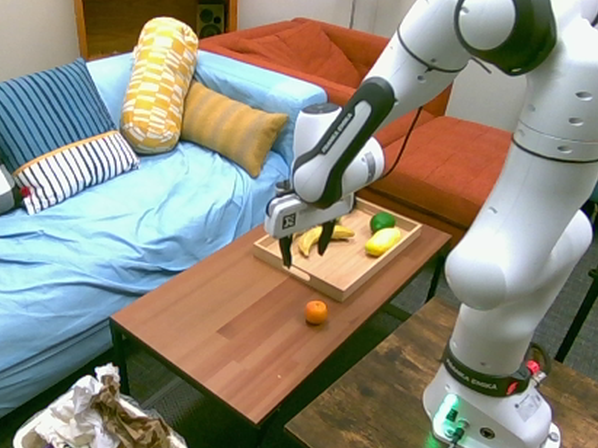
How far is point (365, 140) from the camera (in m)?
0.881
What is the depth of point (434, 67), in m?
0.799
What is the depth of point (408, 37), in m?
0.793
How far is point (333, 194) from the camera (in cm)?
95.1
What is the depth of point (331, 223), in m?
1.213
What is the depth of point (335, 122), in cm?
89.4
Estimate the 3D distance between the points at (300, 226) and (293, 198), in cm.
6.4
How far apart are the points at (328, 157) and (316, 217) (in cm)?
26.2
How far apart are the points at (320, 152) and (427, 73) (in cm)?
19.8
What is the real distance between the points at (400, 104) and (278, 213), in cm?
34.3
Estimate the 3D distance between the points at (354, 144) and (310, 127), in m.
0.162
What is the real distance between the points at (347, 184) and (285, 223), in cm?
19.8
